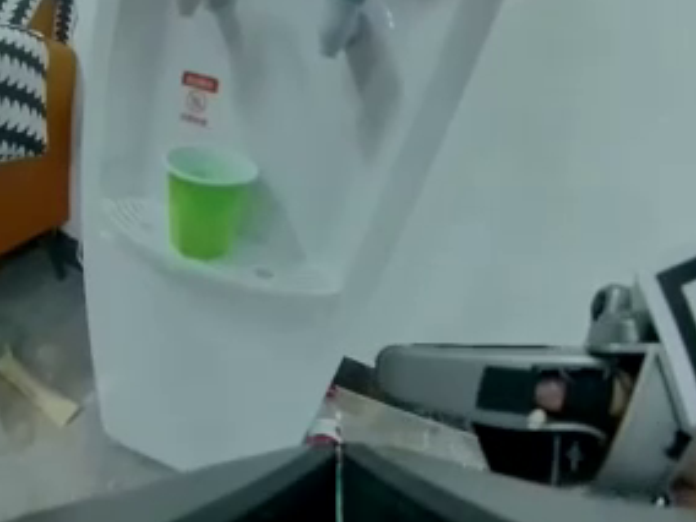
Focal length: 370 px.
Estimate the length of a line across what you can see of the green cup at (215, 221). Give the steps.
Actual span: about 9.1 cm
Edges: (215, 150), (215, 261)
Span in pixels = 261 - 150 = 111 px
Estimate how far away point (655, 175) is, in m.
0.497
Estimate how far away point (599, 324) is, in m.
0.161
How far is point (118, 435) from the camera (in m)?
0.515
